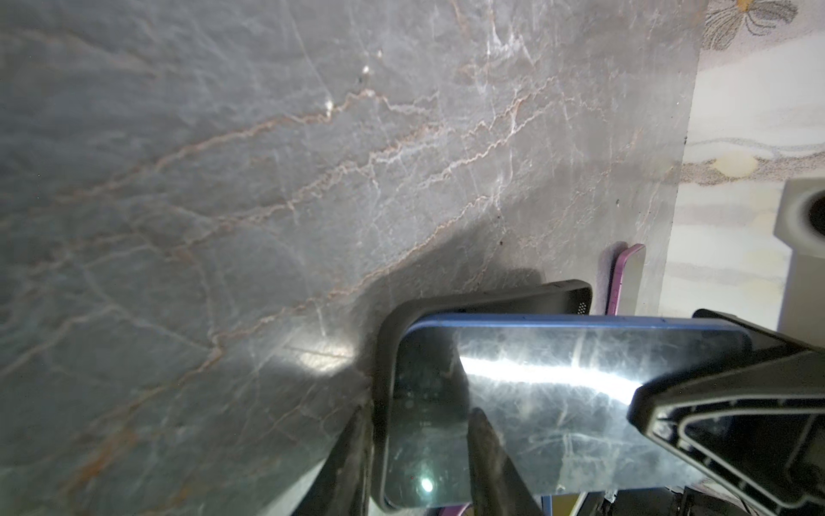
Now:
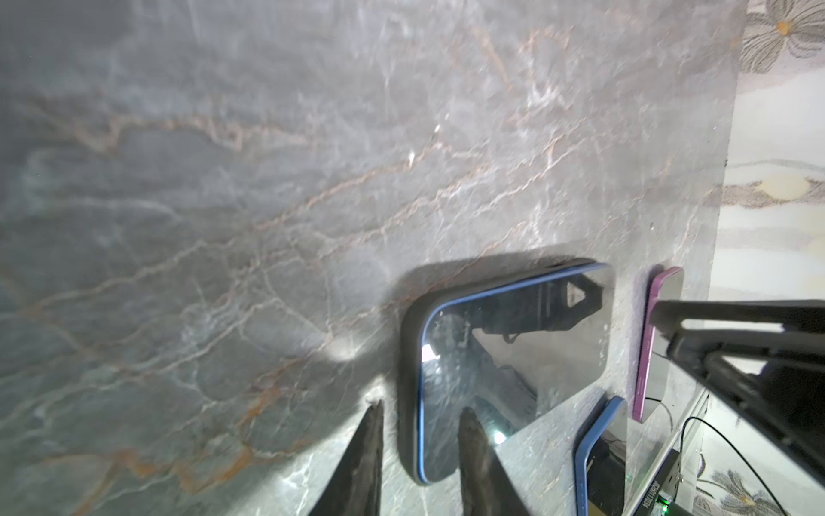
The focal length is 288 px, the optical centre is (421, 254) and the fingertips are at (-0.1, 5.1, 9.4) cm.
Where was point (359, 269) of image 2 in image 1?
[256, 258]
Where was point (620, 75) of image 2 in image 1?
[591, 31]
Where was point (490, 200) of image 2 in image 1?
[442, 168]
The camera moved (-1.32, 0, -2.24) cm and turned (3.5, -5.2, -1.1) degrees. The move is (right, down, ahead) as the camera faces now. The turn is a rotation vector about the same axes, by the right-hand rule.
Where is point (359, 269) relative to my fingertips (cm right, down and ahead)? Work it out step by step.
Same point in image 1: (256, 258)
Lens distortion: small
Corrected for the turn = (256, 258) rotated by (-3.5, 5.2, 1.1) degrees = (289, 272)
Parallax in x = 289 - 359 = -70 px
Pixels from centre = 289 - 421 = -132 px
Depth = (focal length × move right - pixels from centre × move ahead) / parallax = (288 × (-1.32) - (-132) × (-2.24)) / (-70) = (-380.16 - 295.68) / (-70) = -675.84 / (-70) = 9.7 cm
Right of the camera = (x - centre x) × depth / focal length = (359 - 421) × 9.7 / 288 = -2.1 cm
Down from the camera = (y - centre y) × depth / focal length = (269 - 254) × 9.7 / 288 = 0.5 cm
From the fingertips = (right, down, depth) - fingertips = (-2.1, 0.5, 9.7) - (-0.1, 5.1, 9.4) = (-2.0, -4.6, 0.3) cm
Is that point where the fingertips would close? no
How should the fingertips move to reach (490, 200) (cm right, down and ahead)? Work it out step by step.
Same point in image 1: (442, 168)
Lens distortion: small
Corrected for the turn = (442, 168) rotated by (-3.5, 5.2, 1.1) degrees = (469, 187)
Parallax in x = 469 - 490 = -21 px
Pixels from centre = 469 - 421 = 48 px
Depth = (focal length × move right - pixels from centre × move ahead) / parallax = (288 × (-1.32) - 48 × (-2.24)) / (-21) = (-380.16 - (-107.52)) / (-21) = -272.64 / (-21) = 13.0 cm
Right of the camera = (x - centre x) × depth / focal length = (490 - 421) × 13.0 / 288 = 3.1 cm
Down from the camera = (y - centre y) × depth / focal length = (200 - 254) × 13.0 / 288 = -2.4 cm
From the fingertips = (right, down, depth) - fingertips = (3.1, -2.4, 13.0) - (-0.1, 5.1, 9.4) = (3.2, -7.5, 3.6) cm
Is that point where the fingertips would close? no
